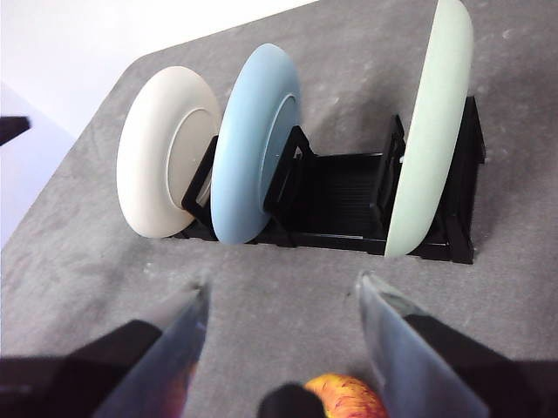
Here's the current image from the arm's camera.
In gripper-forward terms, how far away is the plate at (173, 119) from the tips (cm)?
31 centimeters

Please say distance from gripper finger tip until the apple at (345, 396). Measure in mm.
170 millimeters

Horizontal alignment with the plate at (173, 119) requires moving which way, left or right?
left

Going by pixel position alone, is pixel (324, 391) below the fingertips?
yes

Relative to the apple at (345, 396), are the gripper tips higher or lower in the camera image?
higher

